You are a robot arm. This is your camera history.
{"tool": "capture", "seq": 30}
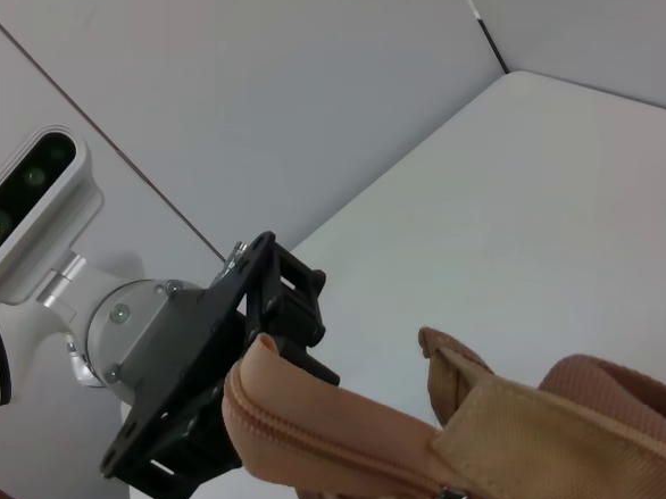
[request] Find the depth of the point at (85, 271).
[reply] ~14.4 inches
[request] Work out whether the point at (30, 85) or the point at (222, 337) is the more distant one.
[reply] the point at (30, 85)
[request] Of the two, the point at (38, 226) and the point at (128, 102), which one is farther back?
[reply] the point at (128, 102)
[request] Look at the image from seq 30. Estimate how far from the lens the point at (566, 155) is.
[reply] ~25.2 inches
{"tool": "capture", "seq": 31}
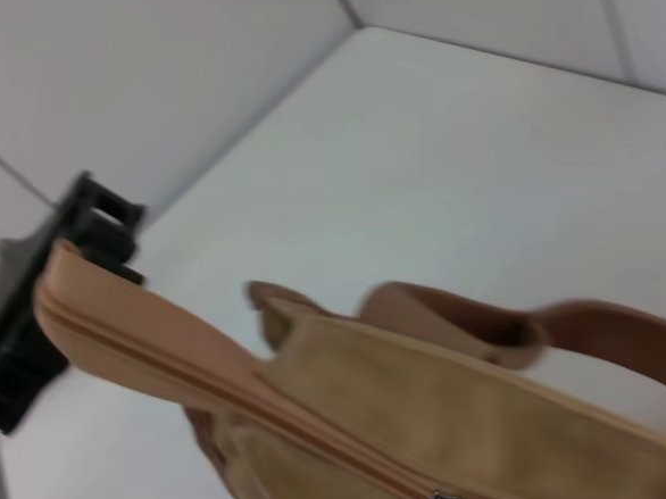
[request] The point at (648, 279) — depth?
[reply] ~16.7 inches
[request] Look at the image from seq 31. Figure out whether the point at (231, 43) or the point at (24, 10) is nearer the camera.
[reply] the point at (24, 10)
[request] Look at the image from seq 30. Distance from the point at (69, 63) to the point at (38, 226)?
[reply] ~15.6 inches
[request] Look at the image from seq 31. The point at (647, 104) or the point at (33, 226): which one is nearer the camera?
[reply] the point at (647, 104)
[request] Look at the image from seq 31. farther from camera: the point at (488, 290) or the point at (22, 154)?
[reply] the point at (22, 154)
